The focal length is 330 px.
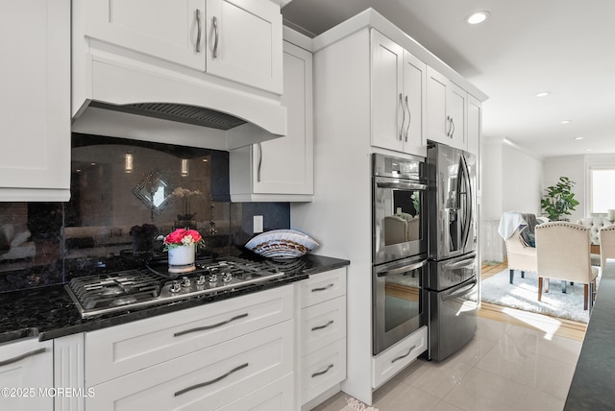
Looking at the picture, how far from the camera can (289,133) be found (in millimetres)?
2150

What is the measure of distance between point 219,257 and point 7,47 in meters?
1.42

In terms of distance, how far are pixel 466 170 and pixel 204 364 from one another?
8.30 feet

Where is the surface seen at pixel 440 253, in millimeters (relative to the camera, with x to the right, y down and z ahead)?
(1014, 370, 2516)

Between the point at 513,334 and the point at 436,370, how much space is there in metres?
1.20

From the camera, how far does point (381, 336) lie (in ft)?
6.84

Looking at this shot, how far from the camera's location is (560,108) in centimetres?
463

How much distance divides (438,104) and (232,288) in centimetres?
223

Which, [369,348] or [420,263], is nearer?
[369,348]

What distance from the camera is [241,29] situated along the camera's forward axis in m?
1.62

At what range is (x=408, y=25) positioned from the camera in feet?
8.24

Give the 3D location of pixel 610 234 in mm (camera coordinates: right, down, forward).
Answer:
(3369, 326, 3670)

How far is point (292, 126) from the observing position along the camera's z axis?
7.14 ft

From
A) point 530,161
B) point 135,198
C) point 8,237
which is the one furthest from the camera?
point 530,161

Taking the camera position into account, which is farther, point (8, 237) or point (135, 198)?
point (135, 198)

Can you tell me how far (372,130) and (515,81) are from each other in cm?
263

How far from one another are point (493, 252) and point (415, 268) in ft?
16.4

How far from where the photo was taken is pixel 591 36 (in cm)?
267

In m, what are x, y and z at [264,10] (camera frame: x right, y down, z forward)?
(-0.22, -1.02, 1.72)

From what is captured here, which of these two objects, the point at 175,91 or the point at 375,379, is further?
the point at 375,379

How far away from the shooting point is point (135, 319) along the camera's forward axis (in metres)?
1.18

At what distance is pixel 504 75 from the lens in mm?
3471

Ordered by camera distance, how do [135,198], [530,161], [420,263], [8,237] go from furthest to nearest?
[530,161], [420,263], [135,198], [8,237]
